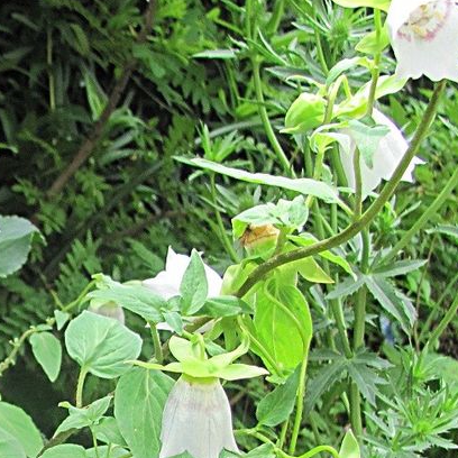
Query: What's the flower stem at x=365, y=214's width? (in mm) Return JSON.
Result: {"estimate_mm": 3}
